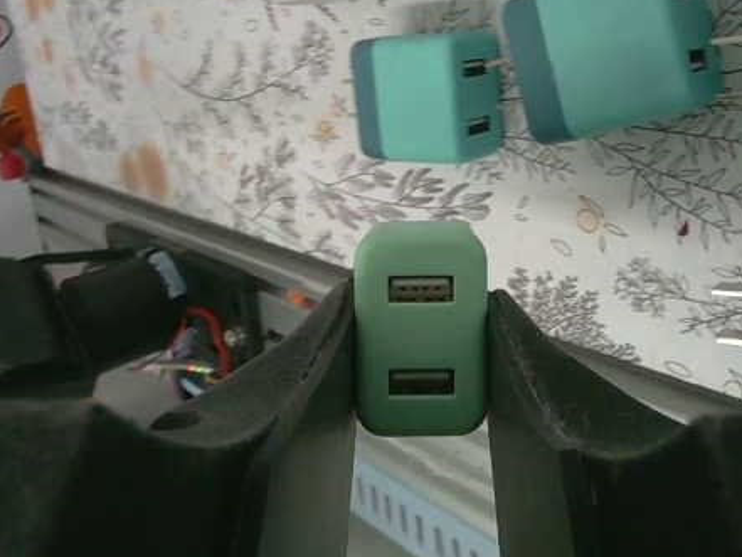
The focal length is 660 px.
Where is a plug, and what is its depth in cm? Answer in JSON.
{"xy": [419, 271], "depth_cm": 12.6}
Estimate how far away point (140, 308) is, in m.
0.40
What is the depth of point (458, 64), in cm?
19.9
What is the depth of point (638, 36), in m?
0.15
